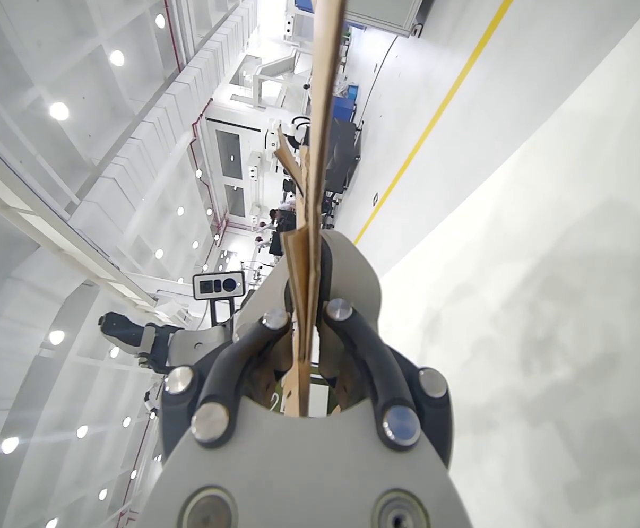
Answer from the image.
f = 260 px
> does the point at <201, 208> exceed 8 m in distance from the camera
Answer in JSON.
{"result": false}
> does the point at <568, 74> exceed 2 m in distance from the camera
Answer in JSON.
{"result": false}
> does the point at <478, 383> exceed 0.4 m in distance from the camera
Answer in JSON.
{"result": false}
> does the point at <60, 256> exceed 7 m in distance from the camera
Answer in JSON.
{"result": false}
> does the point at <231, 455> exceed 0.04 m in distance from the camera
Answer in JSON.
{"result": true}
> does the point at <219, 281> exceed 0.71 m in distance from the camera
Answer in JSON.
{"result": false}
